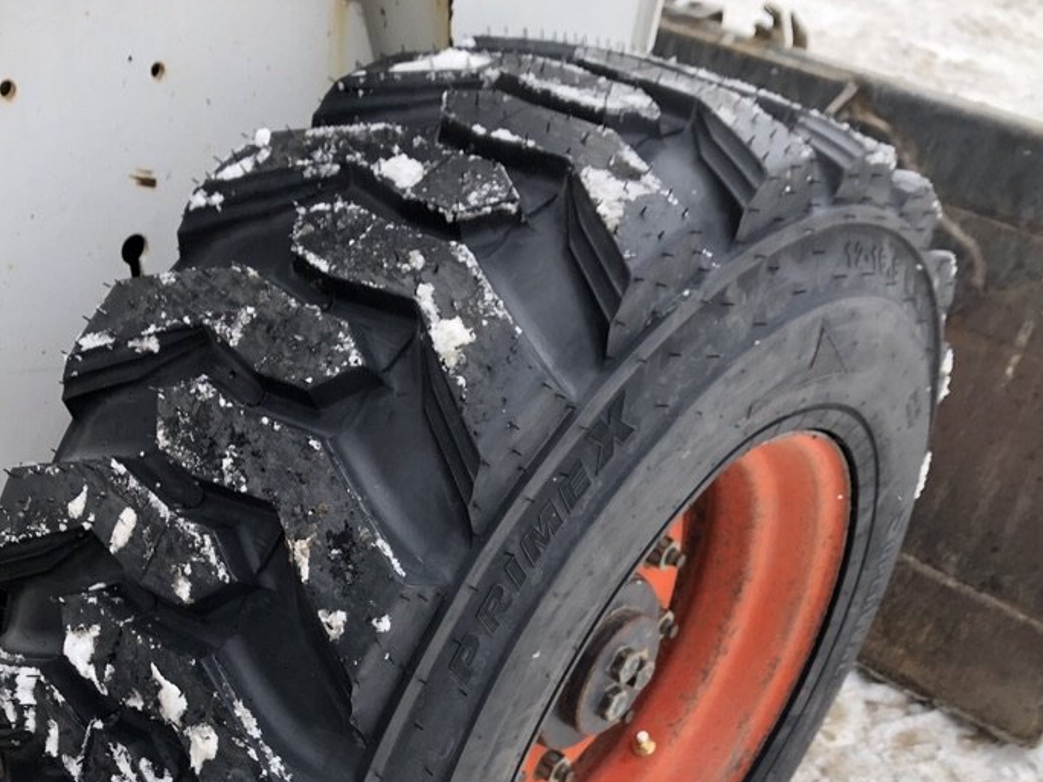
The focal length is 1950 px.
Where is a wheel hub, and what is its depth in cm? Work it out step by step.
Pixel: (609, 669)
Opposite edges: (560, 750), (654, 592)
Size in the image = √((654 - 560)² + (750 - 592)²) = 184 px
True size ≈ 12.3 cm
Depth = focal length · true size / size in the image = 1950 · 12.3 / 184 = 130.4 cm
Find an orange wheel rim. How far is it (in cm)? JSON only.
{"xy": [676, 718], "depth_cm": 148.9}
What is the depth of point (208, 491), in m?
1.061
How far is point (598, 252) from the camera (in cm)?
106.8
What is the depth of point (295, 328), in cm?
105.0
